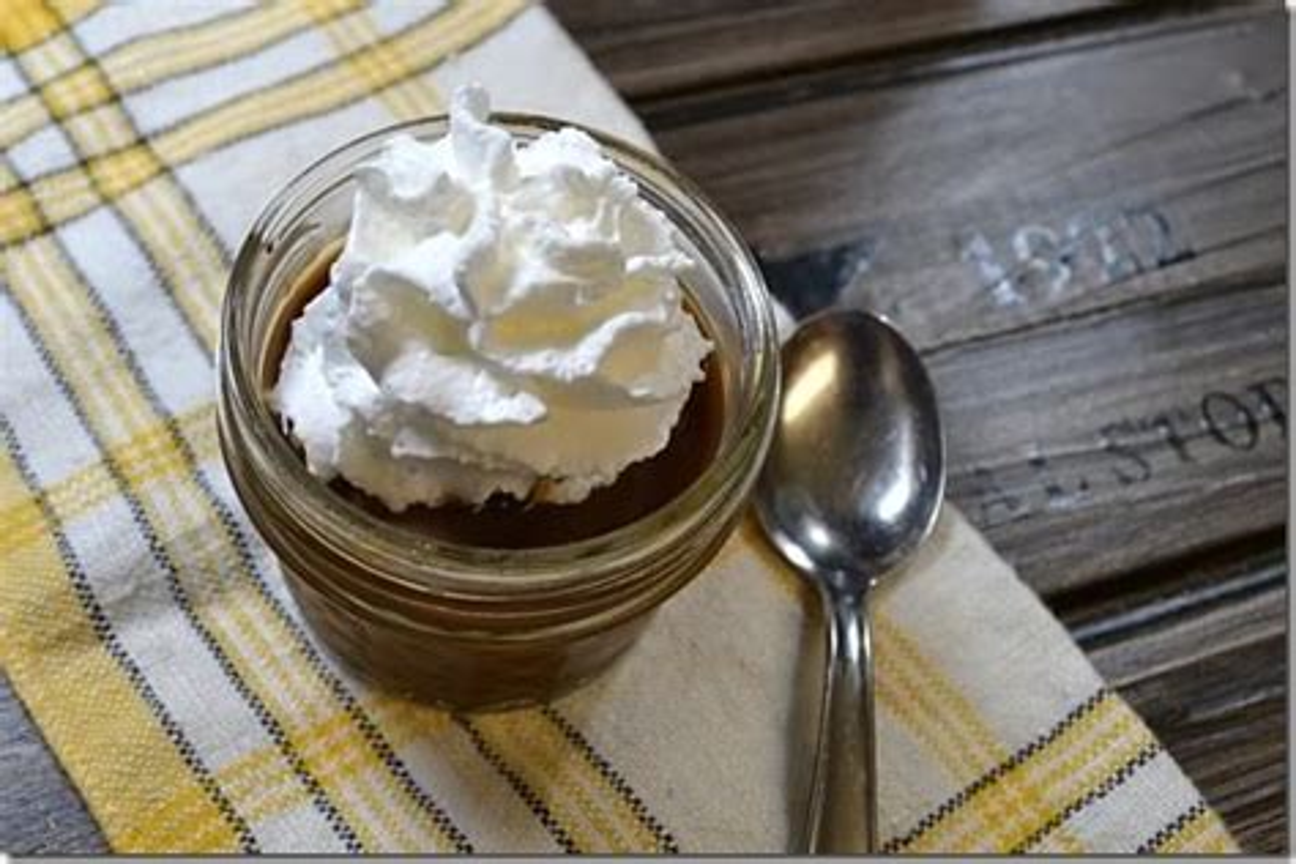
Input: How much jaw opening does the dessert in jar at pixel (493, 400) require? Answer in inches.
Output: 2.7 inches
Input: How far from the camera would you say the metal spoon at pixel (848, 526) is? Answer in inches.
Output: 16.0 inches
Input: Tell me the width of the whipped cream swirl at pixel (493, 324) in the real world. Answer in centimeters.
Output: 5.4 centimeters
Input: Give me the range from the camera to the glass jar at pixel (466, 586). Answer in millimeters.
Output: 345 millimeters
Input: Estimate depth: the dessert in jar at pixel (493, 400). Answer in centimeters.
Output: 34.2 centimeters
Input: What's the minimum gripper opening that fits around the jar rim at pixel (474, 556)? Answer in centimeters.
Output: 6.9 centimeters
